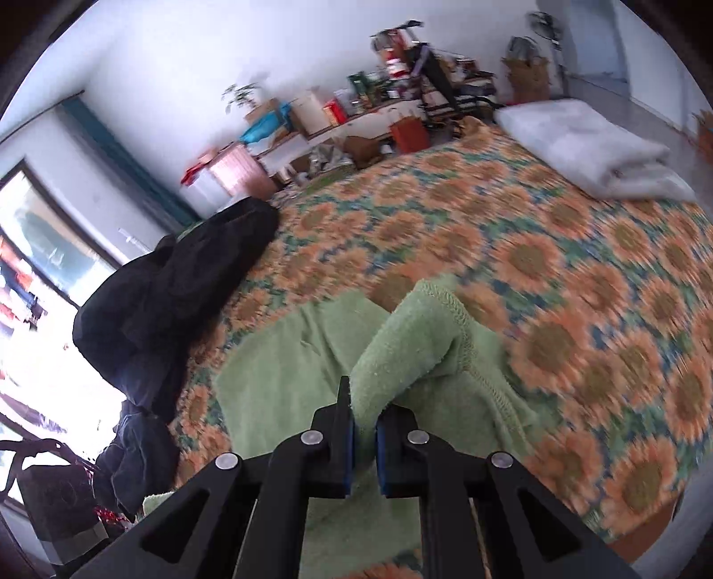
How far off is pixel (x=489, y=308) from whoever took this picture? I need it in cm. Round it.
20 centimeters from the camera.
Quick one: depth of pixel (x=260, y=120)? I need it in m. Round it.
The camera is 1.51 meters from pixel (x=260, y=120).
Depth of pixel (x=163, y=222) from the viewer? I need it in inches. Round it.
That's 84 inches.
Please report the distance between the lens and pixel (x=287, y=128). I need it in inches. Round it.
Roughly 63 inches.
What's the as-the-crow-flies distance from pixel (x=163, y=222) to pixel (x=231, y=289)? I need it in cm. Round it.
266 centimeters
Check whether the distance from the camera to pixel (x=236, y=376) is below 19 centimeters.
nope
